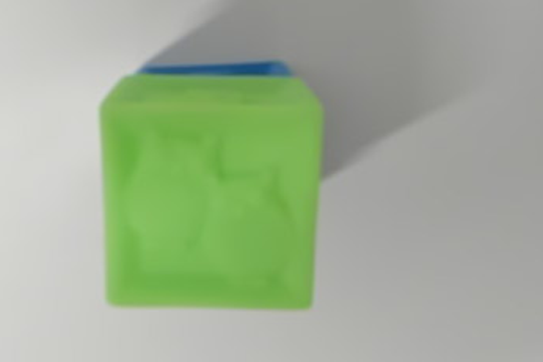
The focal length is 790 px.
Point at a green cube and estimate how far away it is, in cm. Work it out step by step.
Position in the image: (212, 157)
Edges: (105, 188), (317, 193)
Size in pixels = sqrt((317 - 105)**2 + (193 - 188)**2) = 212 px
Real size ~ 5.3 cm
Depth = focal length * real size / size in pixels = 790 * 5.3 / 212 = 19.8 cm
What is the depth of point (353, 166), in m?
0.303
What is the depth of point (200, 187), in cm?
19.8
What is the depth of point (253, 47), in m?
0.291
